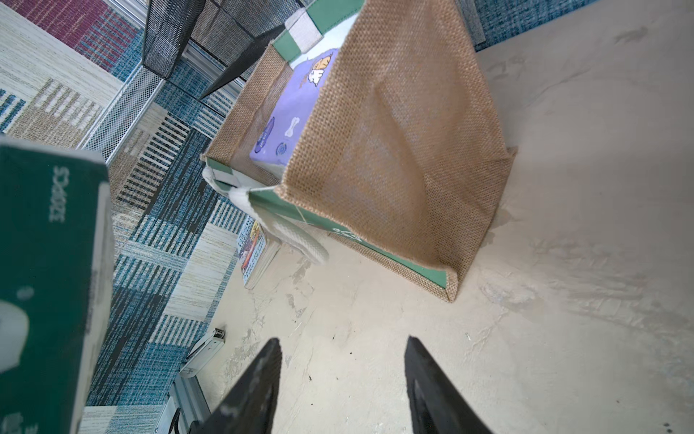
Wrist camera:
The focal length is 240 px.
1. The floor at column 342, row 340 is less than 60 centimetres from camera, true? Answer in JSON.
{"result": true}
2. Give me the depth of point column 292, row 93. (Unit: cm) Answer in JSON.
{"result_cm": 30.8}
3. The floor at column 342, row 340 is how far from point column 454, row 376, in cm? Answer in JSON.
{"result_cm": 15.7}
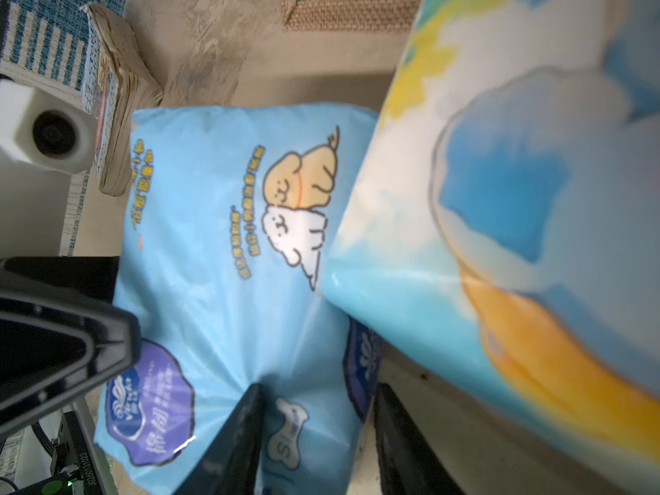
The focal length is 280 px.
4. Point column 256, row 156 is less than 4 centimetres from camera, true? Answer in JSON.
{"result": false}
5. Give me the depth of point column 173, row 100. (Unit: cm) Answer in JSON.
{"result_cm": 26.0}
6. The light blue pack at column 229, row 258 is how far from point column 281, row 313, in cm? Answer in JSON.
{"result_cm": 2.5}
